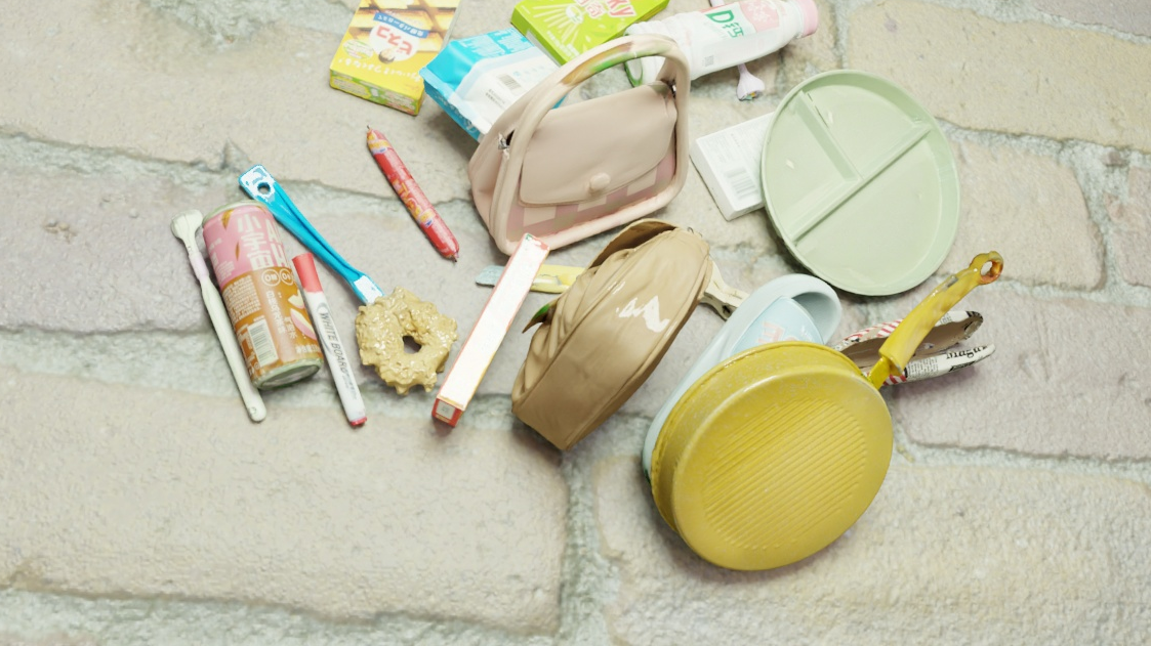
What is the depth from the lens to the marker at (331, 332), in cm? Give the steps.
Edges: (300, 254), (360, 426)
Real size parallel to the image plane: about 14.8 cm
Apparent size = sqrt((360 - 300)^2 + (426 - 254)^2) = 182 px
Focal length: about 940 px
Distance from the camera = focal length * real size / apparent size = 940 * 14.8 / 182 = 76.4 cm
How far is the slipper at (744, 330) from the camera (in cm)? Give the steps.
Edges: (642, 447), (840, 301)
Real size parallel to the image plane: about 20.8 cm
Apparent size = sqrt((840 - 642)^2 + (447 - 301)^2) = 246 px
Distance from the camera = focal length * real size / apparent size = 940 * 20.8 / 246 = 79.5 cm
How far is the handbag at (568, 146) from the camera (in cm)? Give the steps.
Edges: (470, 188), (688, 106)
Real size parallel to the image plane: about 19.4 cm
Apparent size = sqrt((688 - 470)^2 + (188 - 106)^2) = 233 px
Distance from the camera = focal length * real size / apparent size = 940 * 19.4 / 233 = 78.3 cm
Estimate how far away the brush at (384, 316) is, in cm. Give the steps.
Edges: (239, 181), (450, 352)
Real size parallel to the image plane: about 23.1 cm
Apparent size = sqrt((450 - 239)^2 + (352 - 181)^2) = 272 px
Distance from the camera = focal length * real size / apparent size = 940 * 23.1 / 272 = 79.8 cm
